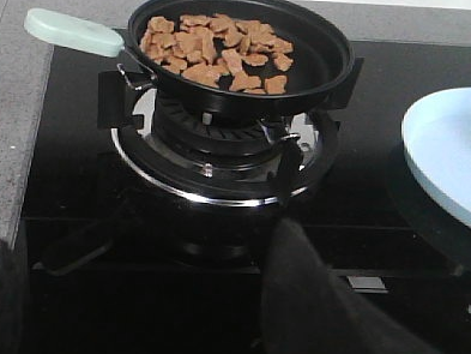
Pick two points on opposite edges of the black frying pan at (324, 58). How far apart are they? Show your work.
True size: about 22.4 cm
Edge pixels: (27, 28), (354, 69)
Size in pixels = sqrt((354 - 27)^2 + (69 - 28)^2) = 330 px
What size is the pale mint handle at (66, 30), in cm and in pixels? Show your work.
True size: about 6.3 cm
Edge pixels: (25, 19), (123, 47)
Size in pixels = sqrt((123 - 25)^2 + (47 - 19)^2) = 102 px
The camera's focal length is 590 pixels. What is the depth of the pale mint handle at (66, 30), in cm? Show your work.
Distance from the camera = focal length * true size / size in pixels = 590 * 6.3 / 102 = 36.4 cm
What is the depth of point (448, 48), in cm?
63.1
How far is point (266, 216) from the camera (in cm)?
41.3
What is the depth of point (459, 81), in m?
0.580
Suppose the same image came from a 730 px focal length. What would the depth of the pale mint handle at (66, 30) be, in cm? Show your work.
Distance from the camera = focal length * true size / size in pixels = 730 * 6.3 / 102 = 45.1 cm
